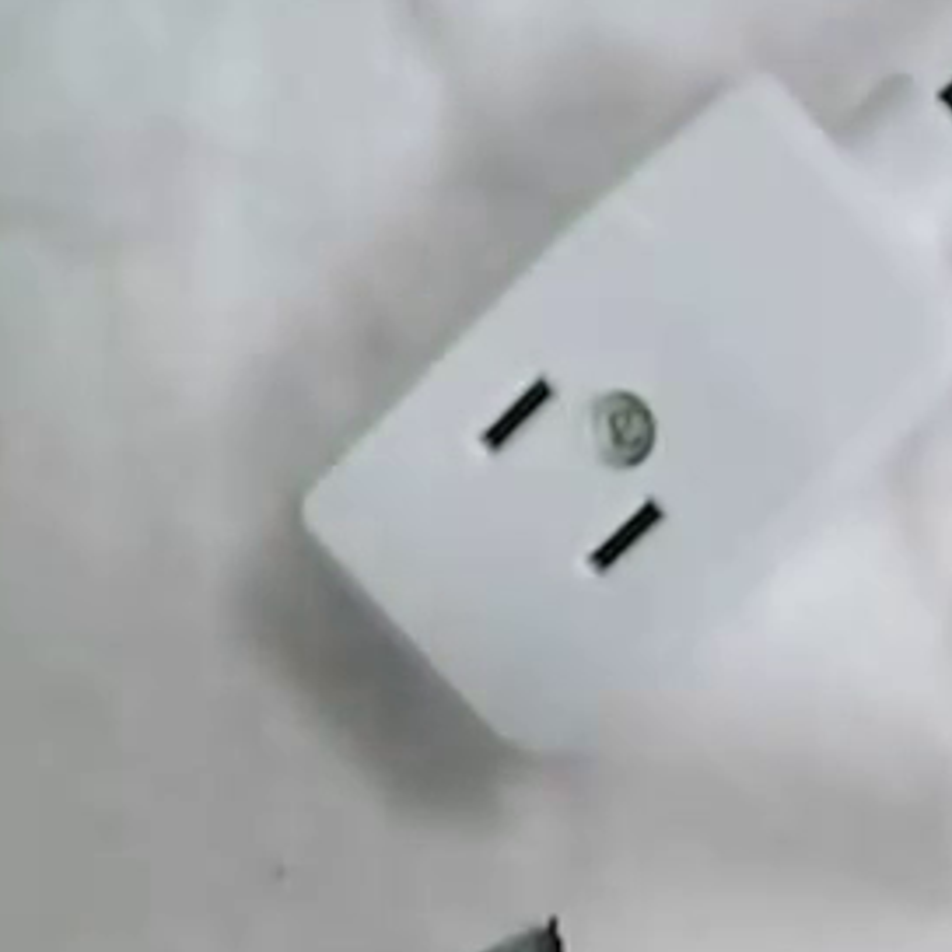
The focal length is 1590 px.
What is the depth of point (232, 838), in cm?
13.0
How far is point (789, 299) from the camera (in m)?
0.100
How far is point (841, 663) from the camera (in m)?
0.123
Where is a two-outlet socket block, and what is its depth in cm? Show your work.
Position in the image: (750, 320)
Edge pixels: (419, 649), (949, 119)
Size in pixels = sqrt((949 - 419)**2 + (649 - 119)**2) = 750 px
Real size ~ 4.8 cm
Distance = focal length * real size / size in pixels = 1590 * 4.8 / 750 = 10.2 cm
